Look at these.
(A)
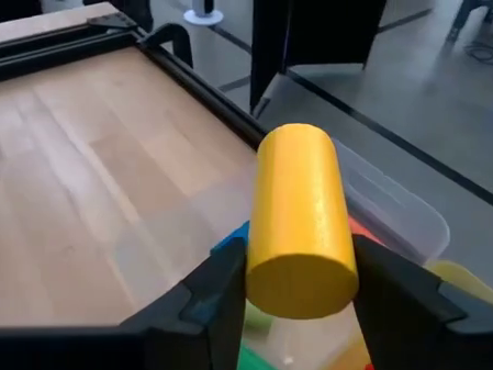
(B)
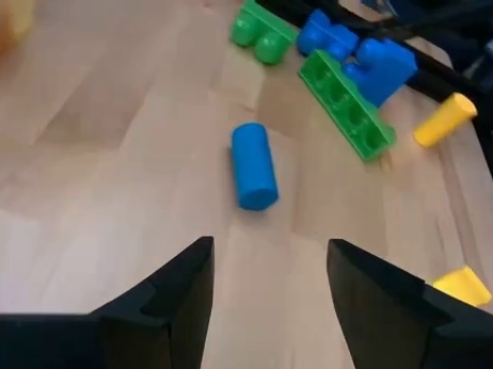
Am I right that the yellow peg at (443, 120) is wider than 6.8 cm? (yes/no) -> no
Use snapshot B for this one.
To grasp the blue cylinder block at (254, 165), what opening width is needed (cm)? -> 2.9 cm, roughly.
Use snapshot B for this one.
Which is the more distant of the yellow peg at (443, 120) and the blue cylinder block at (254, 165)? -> The yellow peg is more distant.
